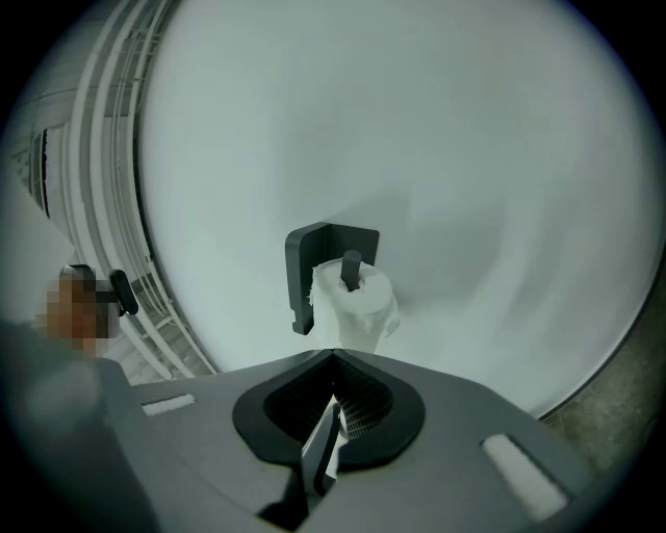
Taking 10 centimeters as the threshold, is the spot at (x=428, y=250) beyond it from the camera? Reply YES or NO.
YES
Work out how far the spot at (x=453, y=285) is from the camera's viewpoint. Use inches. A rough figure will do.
Around 9 inches.
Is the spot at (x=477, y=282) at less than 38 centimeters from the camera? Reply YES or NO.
YES
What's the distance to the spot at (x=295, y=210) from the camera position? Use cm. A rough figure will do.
The spot at (x=295, y=210) sits about 23 centimeters away.
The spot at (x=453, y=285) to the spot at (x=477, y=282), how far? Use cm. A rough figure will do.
They're about 4 centimeters apart.
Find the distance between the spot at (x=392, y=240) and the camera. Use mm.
Roughly 218 millimeters.
